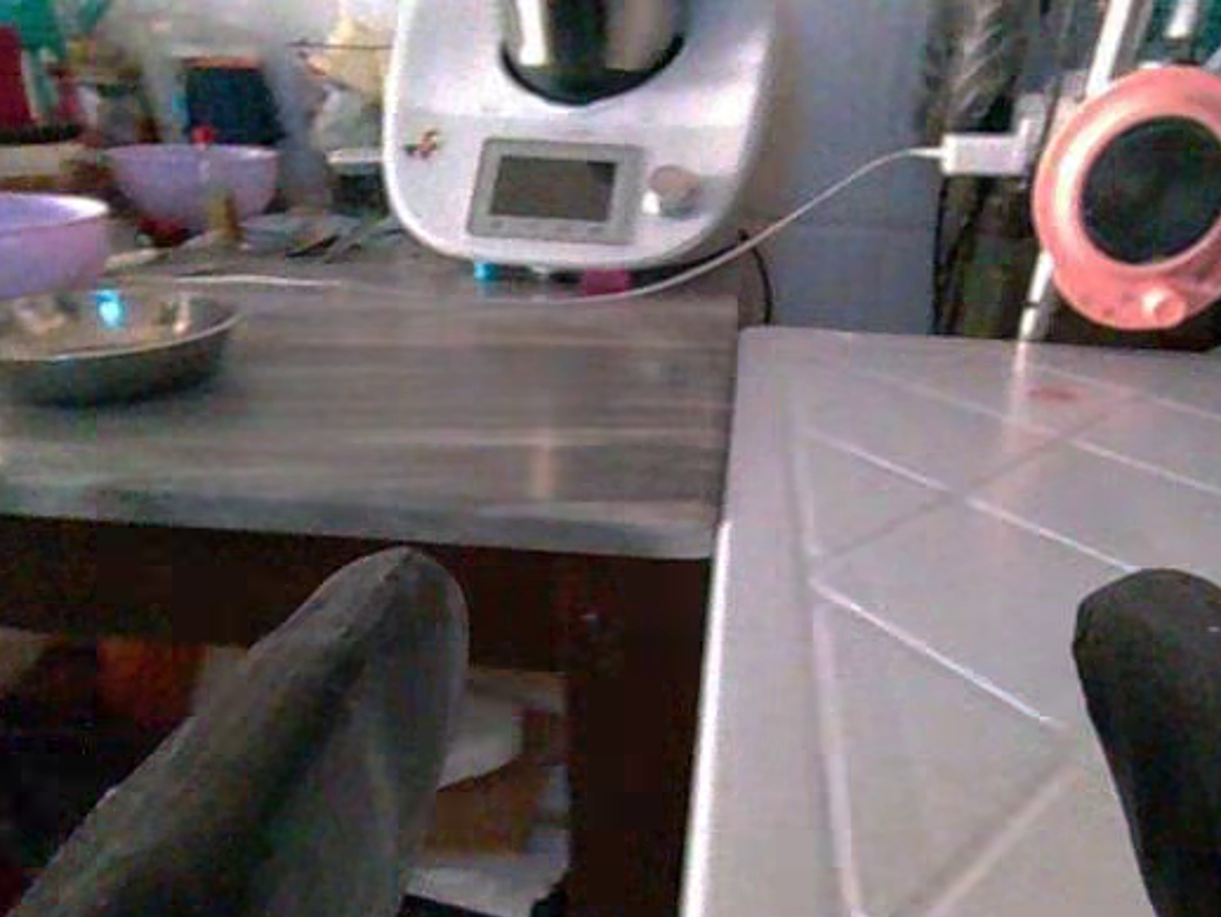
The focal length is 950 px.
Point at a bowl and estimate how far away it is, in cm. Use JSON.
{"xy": [168, 182], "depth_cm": 81.2}
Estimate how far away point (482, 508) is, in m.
0.382
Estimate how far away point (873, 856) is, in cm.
21.7
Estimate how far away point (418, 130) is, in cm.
73.3
